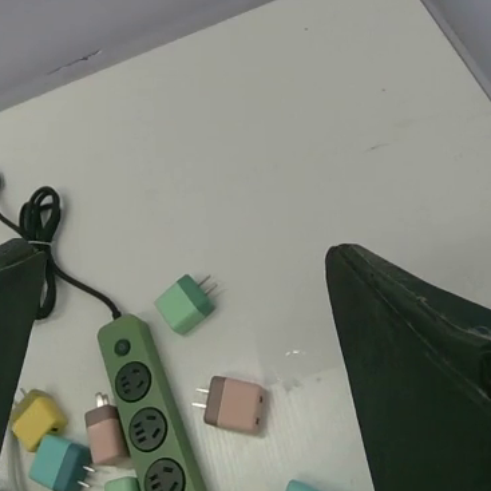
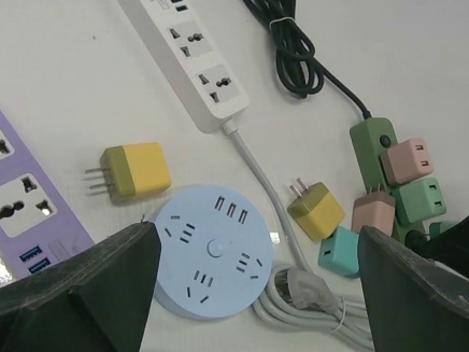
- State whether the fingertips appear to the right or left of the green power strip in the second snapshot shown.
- left
